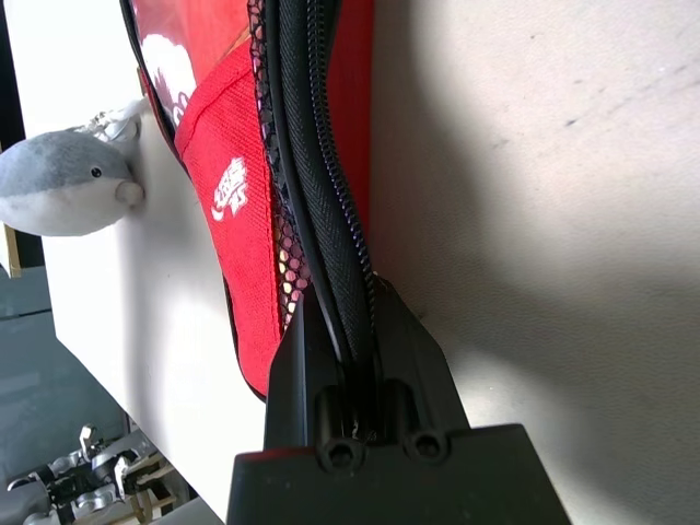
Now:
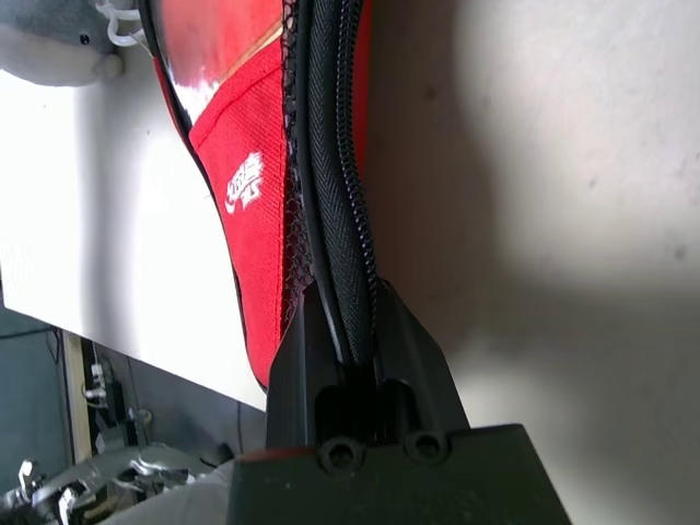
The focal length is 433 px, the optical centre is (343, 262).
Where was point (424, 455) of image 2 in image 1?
on the gripper
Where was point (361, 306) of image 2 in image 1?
on the gripper
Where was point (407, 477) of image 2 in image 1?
on the gripper
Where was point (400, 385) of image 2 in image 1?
on the gripper
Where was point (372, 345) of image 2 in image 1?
on the gripper
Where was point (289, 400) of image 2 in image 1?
on the gripper
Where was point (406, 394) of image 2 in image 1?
on the gripper
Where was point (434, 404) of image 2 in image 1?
on the gripper
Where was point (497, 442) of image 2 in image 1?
on the gripper
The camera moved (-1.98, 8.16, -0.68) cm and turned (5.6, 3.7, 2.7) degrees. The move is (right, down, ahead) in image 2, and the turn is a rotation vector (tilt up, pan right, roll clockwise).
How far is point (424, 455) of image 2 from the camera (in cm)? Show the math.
Match in image 1: it moves with the camera, so can't triangulate
Depth by eye ~ 6.5 cm
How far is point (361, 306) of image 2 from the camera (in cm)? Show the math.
Match in image 1: it moves with the camera, so can't triangulate
Depth by eye ~ 9.4 cm
